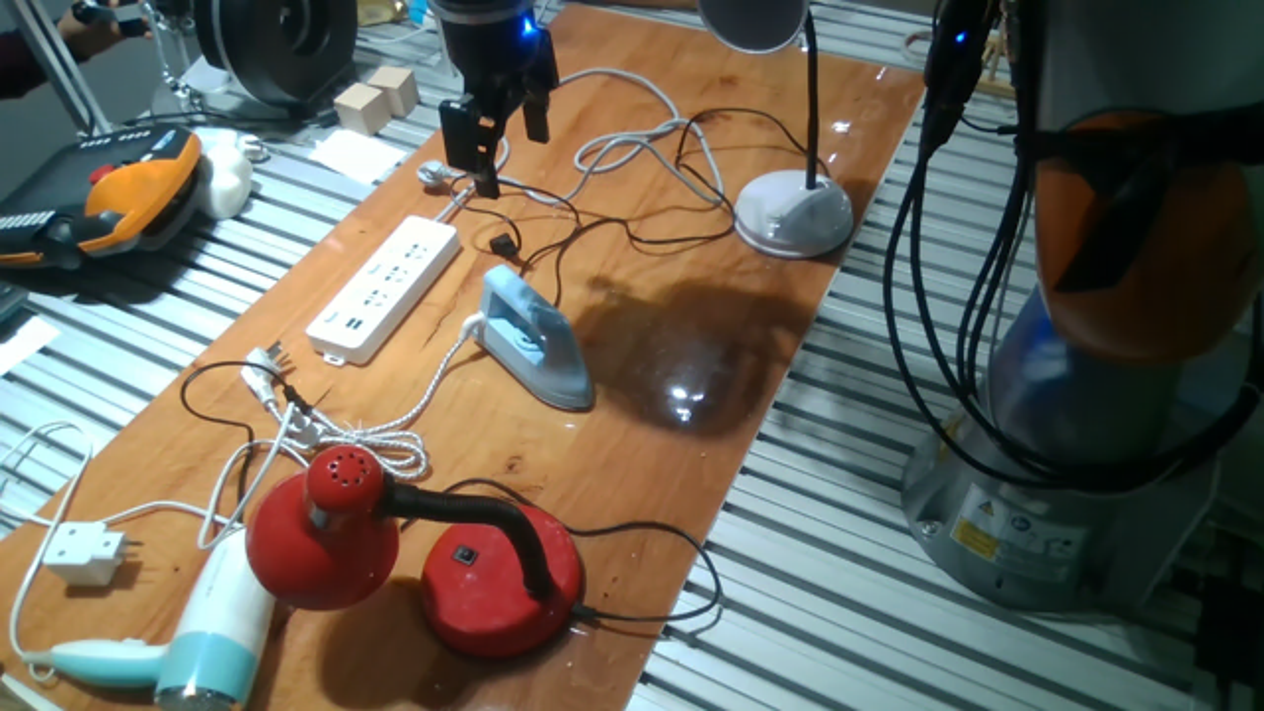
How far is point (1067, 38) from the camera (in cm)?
47.9
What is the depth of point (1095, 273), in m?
0.50
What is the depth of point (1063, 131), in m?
0.49
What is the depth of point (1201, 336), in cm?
49.2
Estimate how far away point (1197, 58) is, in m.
0.45
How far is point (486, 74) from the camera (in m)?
0.73
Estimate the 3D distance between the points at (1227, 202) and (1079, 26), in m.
0.12
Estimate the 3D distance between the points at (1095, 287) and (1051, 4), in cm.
15.3
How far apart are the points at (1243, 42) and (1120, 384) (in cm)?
19.2
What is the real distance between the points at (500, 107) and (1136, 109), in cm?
47.8
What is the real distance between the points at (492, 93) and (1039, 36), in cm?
42.5
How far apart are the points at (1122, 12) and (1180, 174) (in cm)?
8.7
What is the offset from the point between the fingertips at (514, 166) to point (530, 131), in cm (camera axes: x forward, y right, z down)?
2.0, 1.2, -3.8
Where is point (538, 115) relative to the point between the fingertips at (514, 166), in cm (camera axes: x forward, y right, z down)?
0.1, 2.2, -4.8
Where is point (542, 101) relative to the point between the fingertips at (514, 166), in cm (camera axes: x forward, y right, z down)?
-1.5, 2.7, -5.6
